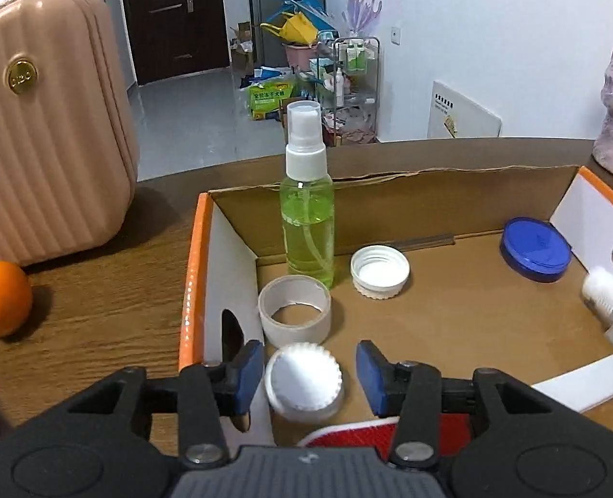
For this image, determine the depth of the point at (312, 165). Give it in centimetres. 18.8 cm
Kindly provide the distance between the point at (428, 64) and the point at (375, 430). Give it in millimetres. 1474 mm
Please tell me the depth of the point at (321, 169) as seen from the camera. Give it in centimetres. 19.2 cm
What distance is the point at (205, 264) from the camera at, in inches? 7.1 in
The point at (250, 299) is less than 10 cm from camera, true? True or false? false
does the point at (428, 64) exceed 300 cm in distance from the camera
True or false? false
